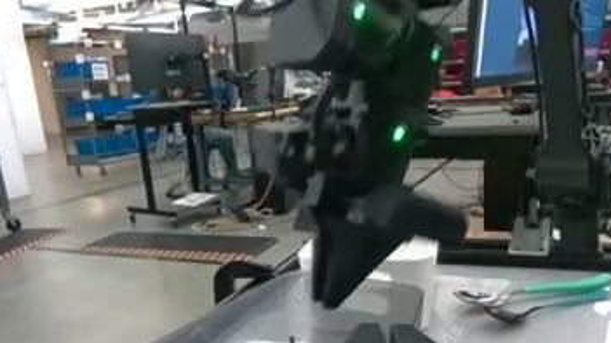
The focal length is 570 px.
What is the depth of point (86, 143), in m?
6.070
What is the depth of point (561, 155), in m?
0.655
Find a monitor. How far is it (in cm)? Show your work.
Position in the image: (166, 53)
Endpoints: (128, 63), (205, 59)
Size in the image = √((205 − 128)² + (63 − 59)²) = 77 px
Actual size ≈ 60.5 cm
Depth = focal length × actual size ÷ size in the image = 570 × 60.5 ÷ 77 = 447.9 cm
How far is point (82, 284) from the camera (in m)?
3.382
